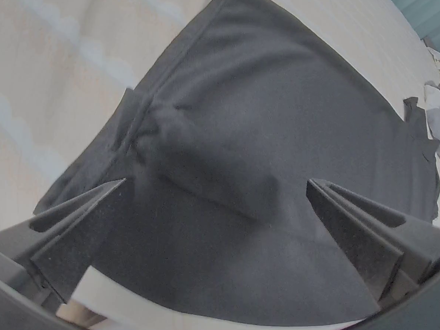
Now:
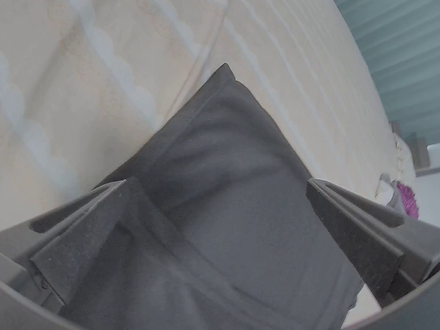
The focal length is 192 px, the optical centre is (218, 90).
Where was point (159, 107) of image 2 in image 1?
[187, 12]
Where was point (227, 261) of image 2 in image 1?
[290, 135]
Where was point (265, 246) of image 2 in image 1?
[324, 124]
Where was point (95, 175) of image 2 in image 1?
[147, 65]
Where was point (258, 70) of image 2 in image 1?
out of view
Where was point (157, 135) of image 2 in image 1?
[191, 26]
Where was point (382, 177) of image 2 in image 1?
[426, 83]
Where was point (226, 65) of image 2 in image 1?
out of view
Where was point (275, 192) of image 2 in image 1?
[315, 73]
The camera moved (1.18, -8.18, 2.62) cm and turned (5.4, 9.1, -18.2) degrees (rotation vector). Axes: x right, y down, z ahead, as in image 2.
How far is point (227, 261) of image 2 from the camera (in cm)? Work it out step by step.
Match in image 1: (290, 135)
Lens distortion: too large to triangulate
Estimated depth ≈ 13.3 cm
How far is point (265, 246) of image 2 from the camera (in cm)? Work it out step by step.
Match in image 1: (324, 124)
Lens distortion: too large to triangulate
Estimated depth ≈ 16.1 cm
